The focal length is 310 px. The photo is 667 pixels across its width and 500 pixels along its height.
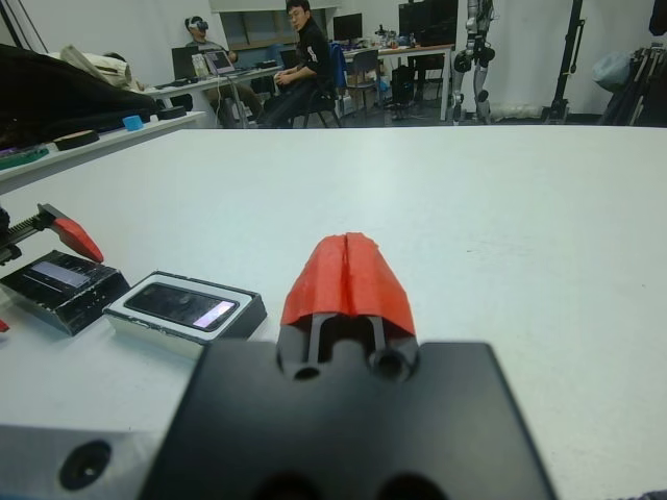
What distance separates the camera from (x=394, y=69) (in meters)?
3.09

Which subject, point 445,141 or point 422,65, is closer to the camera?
point 445,141

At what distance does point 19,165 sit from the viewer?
0.81 m

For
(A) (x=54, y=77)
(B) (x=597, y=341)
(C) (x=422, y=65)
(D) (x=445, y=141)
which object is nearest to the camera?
(B) (x=597, y=341)

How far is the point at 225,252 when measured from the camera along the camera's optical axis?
0.31 m

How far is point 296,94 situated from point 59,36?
172.3 centimetres

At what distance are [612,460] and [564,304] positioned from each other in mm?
101

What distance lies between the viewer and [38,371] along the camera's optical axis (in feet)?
0.67

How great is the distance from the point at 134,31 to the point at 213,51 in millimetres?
757

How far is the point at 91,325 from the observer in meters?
0.24

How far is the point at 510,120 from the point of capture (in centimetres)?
248.1

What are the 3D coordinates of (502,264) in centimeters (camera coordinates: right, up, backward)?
(12.5, 0.4, -24.4)

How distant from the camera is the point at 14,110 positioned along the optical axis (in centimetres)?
88.9

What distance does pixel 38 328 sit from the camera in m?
0.24

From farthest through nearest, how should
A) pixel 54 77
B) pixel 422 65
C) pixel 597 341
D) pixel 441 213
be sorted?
pixel 422 65, pixel 54 77, pixel 441 213, pixel 597 341

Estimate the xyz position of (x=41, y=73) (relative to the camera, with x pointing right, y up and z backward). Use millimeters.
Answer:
(-928, 603, -912)

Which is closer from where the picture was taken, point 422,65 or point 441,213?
point 441,213

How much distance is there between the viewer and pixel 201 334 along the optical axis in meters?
0.19

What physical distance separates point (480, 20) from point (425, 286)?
2474 millimetres

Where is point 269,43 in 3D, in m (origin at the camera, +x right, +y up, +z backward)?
(-0.856, 2.615, -3.568)

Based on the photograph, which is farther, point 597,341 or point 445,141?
point 445,141

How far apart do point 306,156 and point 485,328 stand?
1.556ft

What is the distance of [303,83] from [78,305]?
9.062 feet
